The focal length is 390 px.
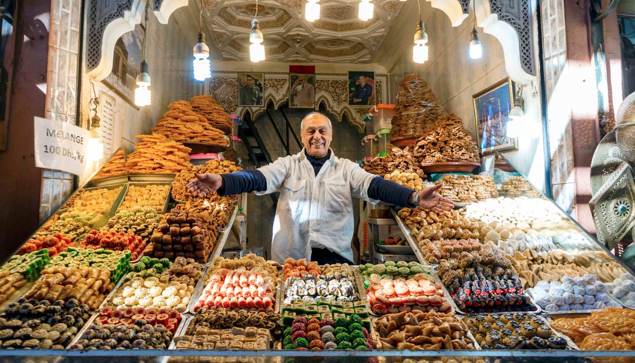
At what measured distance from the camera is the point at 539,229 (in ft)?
8.43

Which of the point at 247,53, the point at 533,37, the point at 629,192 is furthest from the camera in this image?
the point at 247,53

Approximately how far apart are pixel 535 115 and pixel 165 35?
4.95 m

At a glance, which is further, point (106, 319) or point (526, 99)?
point (526, 99)

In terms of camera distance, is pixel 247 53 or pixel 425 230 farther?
pixel 247 53

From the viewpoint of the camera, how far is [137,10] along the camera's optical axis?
3.00 meters

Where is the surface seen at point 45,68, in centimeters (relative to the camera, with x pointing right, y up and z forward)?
(-186, 77, 268)

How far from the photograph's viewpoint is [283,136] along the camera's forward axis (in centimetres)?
1017

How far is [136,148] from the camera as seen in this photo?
3936mm

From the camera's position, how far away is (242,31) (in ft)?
24.8

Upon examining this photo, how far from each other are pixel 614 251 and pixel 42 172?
391cm

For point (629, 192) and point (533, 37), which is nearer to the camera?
point (629, 192)

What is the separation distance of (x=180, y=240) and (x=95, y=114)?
145 cm

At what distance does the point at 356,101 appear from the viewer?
9117 millimetres

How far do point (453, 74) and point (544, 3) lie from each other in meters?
2.38

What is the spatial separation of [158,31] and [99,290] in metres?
4.48

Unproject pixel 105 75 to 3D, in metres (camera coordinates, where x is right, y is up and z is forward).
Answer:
(-1.66, 0.83, 3.07)

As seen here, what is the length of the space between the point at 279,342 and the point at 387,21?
6.79m

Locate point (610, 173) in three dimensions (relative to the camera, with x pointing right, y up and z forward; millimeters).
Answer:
(1982, 57, 2662)

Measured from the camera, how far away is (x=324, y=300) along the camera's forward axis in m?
1.83

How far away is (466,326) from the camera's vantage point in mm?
1598

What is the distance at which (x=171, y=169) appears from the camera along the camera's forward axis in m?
3.79

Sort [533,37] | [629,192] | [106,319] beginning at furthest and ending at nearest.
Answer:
[533,37], [629,192], [106,319]
